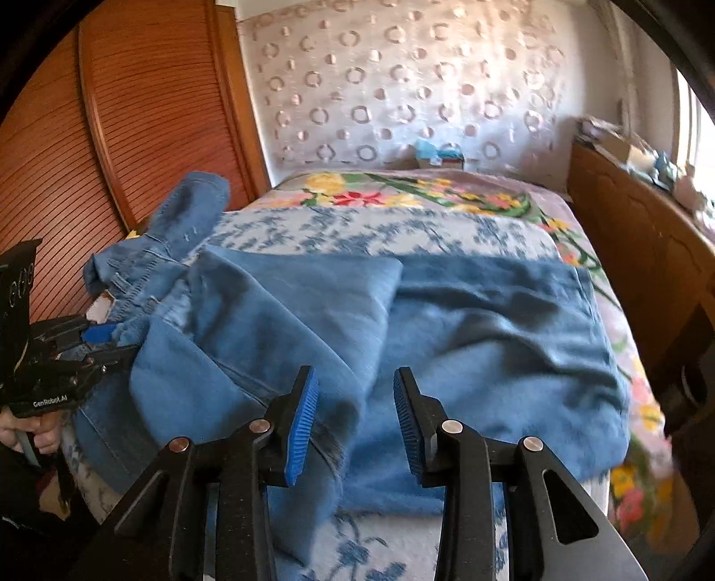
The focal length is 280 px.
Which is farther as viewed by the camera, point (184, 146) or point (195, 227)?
point (184, 146)

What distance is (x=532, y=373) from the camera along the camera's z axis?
181mm

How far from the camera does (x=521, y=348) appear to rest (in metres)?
0.19

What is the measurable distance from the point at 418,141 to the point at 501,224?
185.5 centimetres

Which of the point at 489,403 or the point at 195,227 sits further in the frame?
the point at 195,227

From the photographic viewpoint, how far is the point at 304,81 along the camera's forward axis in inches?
66.30

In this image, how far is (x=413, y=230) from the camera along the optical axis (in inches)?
15.27

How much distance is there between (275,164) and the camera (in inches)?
91.00

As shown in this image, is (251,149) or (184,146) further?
(251,149)

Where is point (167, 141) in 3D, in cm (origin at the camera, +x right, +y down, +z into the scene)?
(-72.2, -67.9, 82.4)

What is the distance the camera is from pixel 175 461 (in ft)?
0.20

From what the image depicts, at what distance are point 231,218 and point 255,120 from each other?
86.82 inches

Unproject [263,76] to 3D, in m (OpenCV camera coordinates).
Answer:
(-0.703, -1.949, 1.699)

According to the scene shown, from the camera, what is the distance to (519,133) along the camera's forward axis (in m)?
1.47

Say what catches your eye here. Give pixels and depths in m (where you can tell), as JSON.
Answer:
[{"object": "slatted wooden door", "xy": [134, 112]}, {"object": "bed", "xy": [401, 233], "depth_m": 0.384}, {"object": "flowered blanket", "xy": [401, 192], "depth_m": 1.204}]

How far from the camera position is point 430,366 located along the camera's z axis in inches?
7.87

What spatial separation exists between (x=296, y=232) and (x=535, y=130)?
2060mm

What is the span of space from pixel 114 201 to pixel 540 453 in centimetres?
113.0
